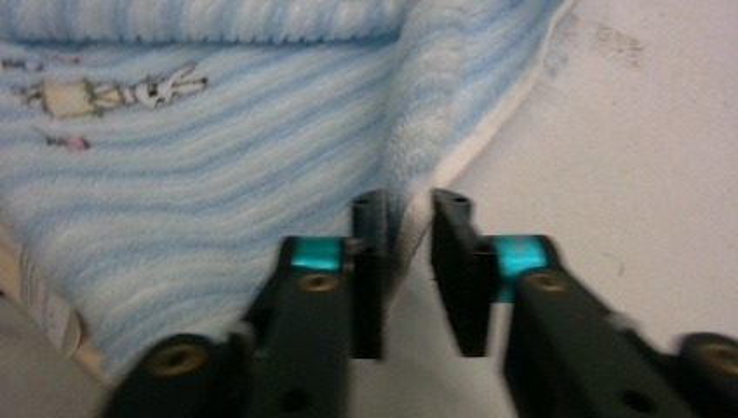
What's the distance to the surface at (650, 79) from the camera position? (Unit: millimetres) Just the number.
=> 159
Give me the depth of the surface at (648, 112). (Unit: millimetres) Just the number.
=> 150
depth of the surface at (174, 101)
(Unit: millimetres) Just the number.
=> 142
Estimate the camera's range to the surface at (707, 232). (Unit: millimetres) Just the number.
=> 124
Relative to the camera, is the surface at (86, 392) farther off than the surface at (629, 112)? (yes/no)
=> no
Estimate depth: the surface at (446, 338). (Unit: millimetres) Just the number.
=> 107
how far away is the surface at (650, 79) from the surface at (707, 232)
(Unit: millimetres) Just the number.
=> 72
